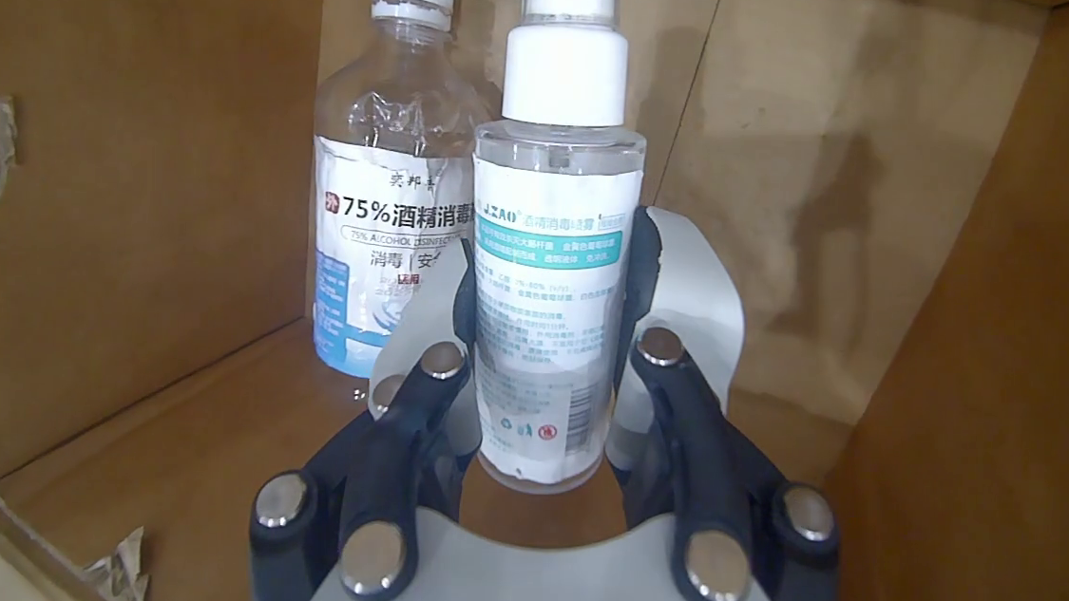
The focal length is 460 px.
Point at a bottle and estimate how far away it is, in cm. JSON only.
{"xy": [558, 171], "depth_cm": 8.6}
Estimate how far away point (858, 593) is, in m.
0.146
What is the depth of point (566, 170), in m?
0.086
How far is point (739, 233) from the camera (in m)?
0.180
